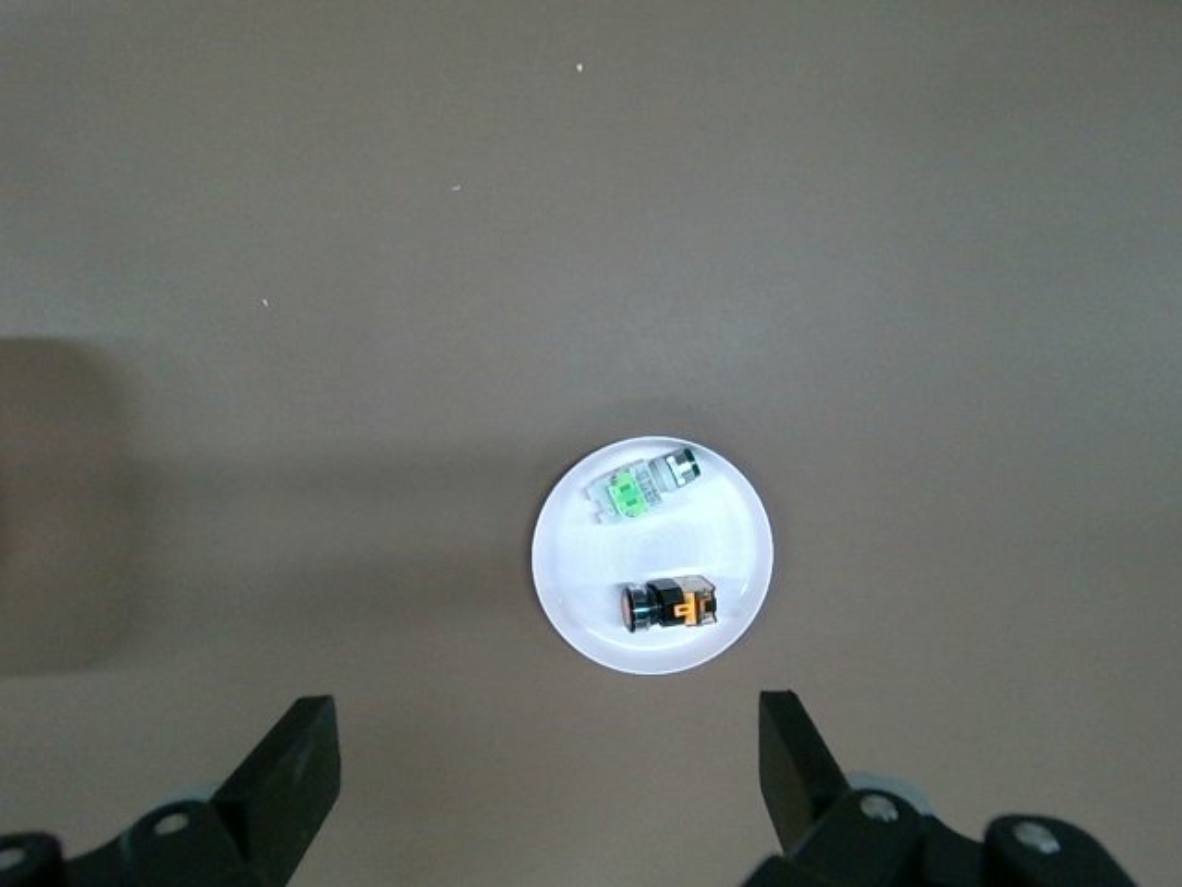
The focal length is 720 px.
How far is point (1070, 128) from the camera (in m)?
0.55
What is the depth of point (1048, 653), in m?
0.58
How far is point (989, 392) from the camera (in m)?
0.56
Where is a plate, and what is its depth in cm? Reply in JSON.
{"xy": [711, 531], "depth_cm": 56.0}
